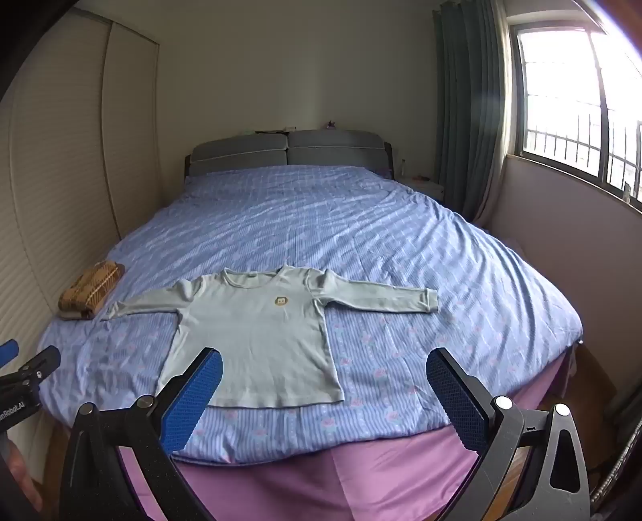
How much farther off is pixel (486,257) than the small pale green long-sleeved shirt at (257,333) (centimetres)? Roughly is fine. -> 22
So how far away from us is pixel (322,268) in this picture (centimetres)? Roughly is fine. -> 66
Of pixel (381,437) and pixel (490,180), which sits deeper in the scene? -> pixel (490,180)
